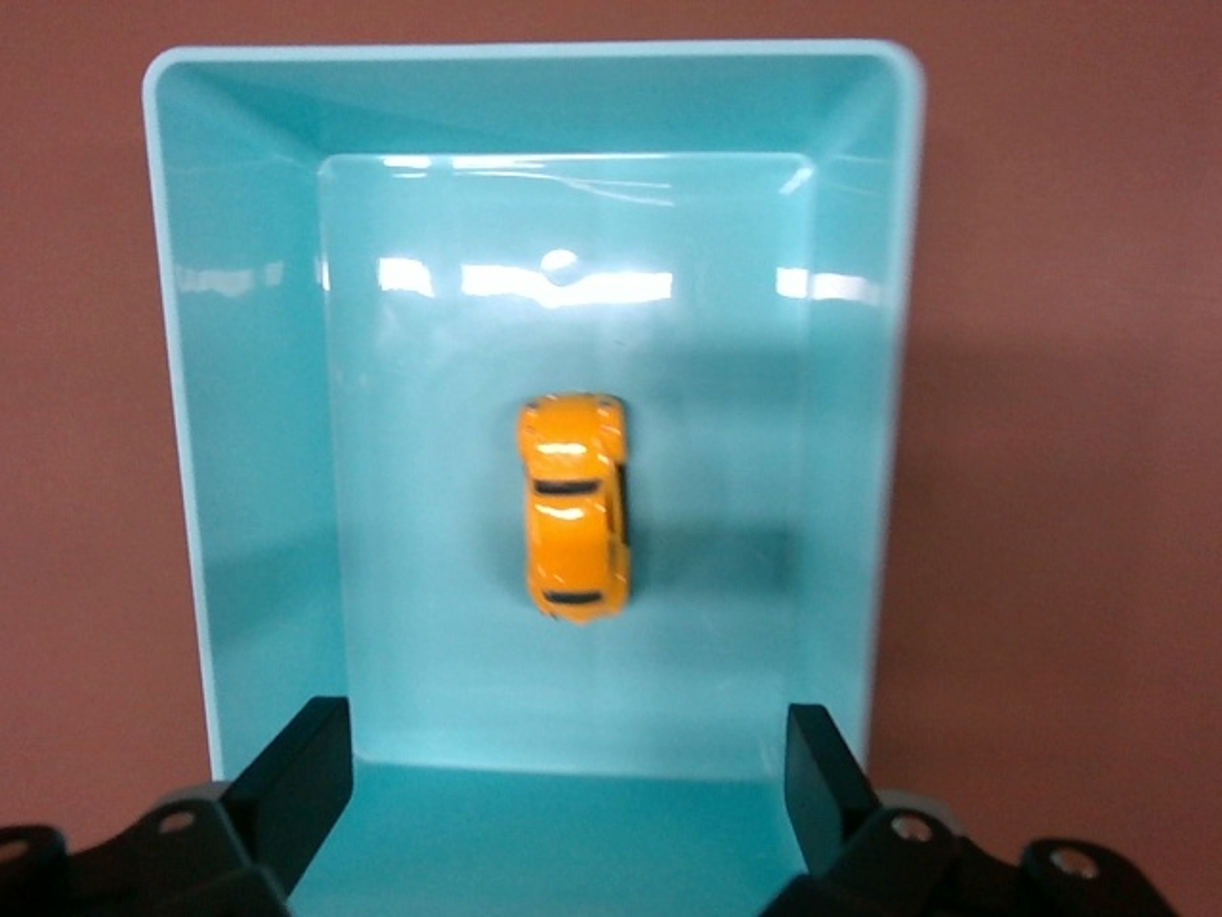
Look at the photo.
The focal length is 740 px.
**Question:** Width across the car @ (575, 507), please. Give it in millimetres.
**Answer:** ~44 millimetres.

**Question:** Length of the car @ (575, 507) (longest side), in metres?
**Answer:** ~0.102 metres.

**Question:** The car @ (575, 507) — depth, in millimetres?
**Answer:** ~314 millimetres.

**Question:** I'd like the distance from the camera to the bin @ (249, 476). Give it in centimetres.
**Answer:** ~29.6 centimetres.

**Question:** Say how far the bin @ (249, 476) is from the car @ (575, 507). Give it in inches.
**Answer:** ~5.2 inches.

